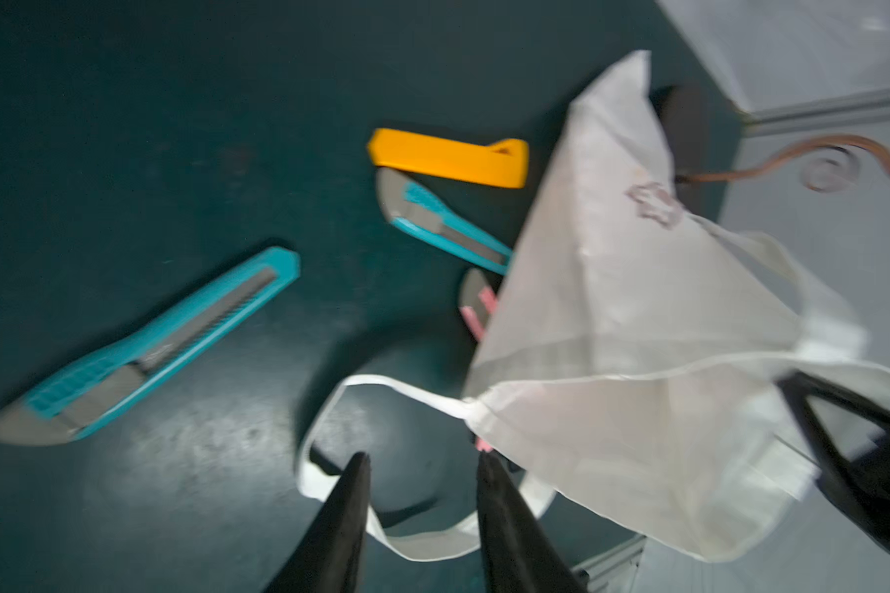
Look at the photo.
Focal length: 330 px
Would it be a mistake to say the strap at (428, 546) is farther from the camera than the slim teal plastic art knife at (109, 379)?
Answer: no
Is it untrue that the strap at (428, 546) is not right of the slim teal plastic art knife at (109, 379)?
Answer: yes
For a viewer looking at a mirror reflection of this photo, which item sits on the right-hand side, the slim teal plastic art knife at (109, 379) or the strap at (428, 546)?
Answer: the slim teal plastic art knife
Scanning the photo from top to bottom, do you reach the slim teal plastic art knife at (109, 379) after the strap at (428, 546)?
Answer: no
